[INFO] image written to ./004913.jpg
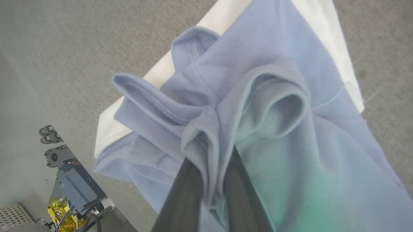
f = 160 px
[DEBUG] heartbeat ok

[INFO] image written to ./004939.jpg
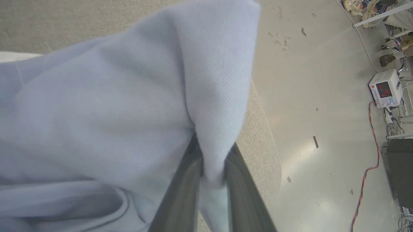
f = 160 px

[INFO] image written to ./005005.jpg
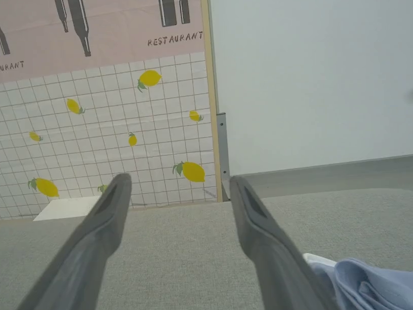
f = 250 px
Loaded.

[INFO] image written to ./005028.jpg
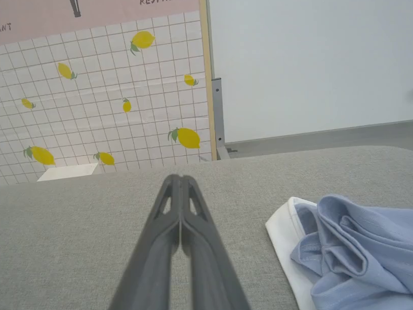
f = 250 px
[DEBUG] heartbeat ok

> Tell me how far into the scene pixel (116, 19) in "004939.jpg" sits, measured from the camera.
approximately 168 mm
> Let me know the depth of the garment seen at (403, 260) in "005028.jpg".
approximately 192 mm
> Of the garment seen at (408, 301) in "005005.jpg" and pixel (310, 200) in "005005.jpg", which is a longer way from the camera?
pixel (310, 200) in "005005.jpg"
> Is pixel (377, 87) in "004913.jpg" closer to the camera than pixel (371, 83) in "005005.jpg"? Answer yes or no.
yes
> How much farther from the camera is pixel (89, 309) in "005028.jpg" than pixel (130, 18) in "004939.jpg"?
29 mm
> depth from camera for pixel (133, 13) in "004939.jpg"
approximately 178 mm
